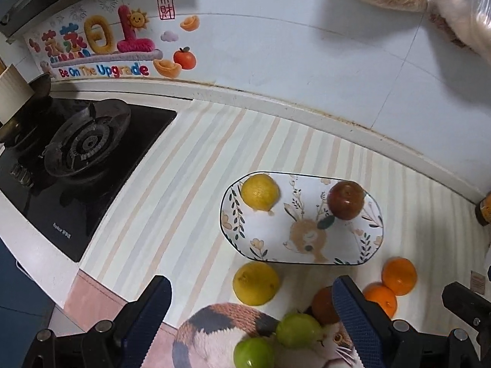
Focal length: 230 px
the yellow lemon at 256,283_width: 0.061m
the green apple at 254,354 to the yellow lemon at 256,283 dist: 0.093m
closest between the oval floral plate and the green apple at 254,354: The green apple
